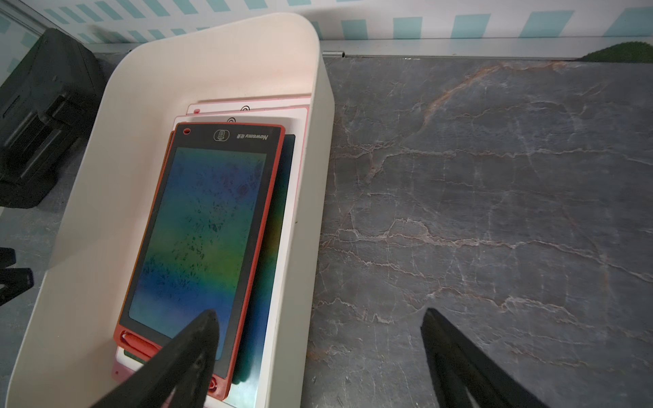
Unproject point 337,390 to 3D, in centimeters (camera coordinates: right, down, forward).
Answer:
(1.4, 14.6, 18.7)

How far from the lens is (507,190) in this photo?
0.586ft

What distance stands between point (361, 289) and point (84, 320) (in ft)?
0.917

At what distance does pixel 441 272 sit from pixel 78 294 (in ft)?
1.120

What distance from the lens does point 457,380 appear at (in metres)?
0.077

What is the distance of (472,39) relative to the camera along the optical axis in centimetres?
23.3

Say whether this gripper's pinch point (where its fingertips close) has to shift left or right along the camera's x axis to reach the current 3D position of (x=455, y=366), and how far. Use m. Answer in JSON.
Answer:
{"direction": "right", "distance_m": 0.043}

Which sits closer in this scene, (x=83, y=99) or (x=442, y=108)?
(x=442, y=108)

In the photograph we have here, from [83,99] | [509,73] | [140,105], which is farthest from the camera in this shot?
[83,99]

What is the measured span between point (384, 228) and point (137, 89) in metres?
0.308

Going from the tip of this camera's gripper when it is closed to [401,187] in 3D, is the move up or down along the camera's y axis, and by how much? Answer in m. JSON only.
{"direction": "up", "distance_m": 0.060}

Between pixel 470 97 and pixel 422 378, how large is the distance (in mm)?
220

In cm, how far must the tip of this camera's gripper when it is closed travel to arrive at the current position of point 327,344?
12.1

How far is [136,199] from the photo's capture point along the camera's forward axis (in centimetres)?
27.1

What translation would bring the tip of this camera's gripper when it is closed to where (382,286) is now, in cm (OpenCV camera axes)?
(5.1, 1.8, 9.7)

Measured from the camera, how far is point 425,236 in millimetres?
190

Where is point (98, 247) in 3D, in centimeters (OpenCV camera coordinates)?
(-23.4, 4.8, 24.0)

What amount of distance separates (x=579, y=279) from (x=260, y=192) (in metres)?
0.243

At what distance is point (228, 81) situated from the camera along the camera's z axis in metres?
0.267

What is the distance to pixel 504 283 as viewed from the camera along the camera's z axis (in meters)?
0.167

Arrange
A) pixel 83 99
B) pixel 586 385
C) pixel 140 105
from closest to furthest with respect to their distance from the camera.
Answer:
1. pixel 586 385
2. pixel 140 105
3. pixel 83 99

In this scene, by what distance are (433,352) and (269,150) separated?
0.182 meters

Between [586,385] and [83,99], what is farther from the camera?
[83,99]

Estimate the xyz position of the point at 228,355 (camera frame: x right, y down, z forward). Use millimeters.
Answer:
(-76, 120, 187)

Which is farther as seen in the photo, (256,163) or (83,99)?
(83,99)

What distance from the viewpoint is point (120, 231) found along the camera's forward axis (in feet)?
0.843

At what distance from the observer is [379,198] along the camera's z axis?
0.683 ft
